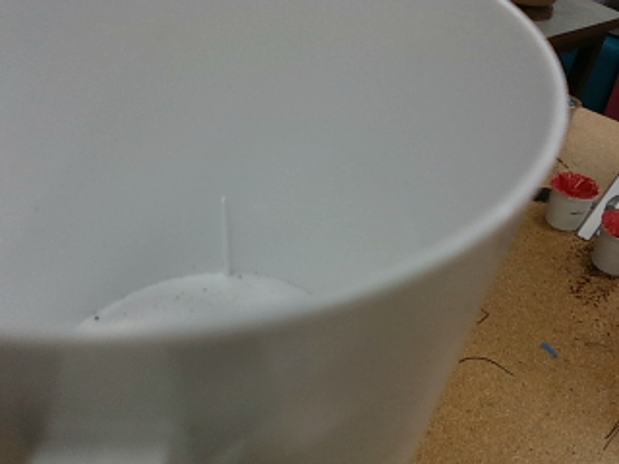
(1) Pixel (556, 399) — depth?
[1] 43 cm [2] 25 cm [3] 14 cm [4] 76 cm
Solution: [1] 43 cm
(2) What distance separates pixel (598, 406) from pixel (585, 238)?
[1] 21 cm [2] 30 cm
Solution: [1] 21 cm
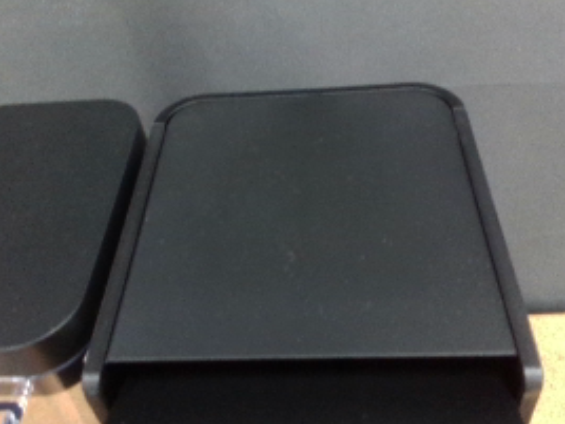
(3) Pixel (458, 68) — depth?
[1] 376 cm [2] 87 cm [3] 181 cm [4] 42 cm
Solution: [4] 42 cm
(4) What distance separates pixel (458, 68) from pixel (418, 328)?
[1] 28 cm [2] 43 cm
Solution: [1] 28 cm
